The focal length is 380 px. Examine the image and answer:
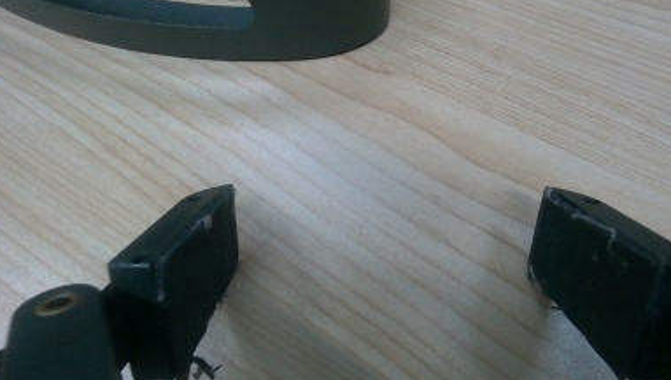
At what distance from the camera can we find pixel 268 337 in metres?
0.119

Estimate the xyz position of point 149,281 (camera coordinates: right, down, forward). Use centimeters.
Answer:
(-3.0, 1.5, 6.3)

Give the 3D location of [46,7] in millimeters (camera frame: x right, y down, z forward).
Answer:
(-130, -82, 175)

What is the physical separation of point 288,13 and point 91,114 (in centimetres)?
9.4

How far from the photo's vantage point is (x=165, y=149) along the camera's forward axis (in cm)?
15.4

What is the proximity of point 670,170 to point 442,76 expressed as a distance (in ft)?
0.310

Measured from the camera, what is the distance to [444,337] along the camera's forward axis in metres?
0.117

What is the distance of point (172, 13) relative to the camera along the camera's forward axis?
6.51 inches

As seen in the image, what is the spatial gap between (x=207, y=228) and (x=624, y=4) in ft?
0.732

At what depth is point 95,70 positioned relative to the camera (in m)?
0.176

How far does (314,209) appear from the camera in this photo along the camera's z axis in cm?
13.8

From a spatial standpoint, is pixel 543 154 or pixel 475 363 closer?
pixel 475 363

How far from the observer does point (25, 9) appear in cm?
18.3

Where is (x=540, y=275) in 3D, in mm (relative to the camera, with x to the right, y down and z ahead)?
(51, 21, 93)

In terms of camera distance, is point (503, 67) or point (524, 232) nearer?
point (524, 232)

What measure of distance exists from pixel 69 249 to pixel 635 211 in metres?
0.203

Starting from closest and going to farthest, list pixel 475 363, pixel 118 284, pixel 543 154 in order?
1. pixel 118 284
2. pixel 475 363
3. pixel 543 154

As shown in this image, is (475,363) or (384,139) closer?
(475,363)

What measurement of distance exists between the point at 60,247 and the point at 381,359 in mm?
119

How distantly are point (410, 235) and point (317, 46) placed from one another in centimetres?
9.4

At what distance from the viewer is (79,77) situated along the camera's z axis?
0.175 meters

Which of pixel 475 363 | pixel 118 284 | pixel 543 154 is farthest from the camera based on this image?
pixel 543 154

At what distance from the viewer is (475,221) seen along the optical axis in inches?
5.26
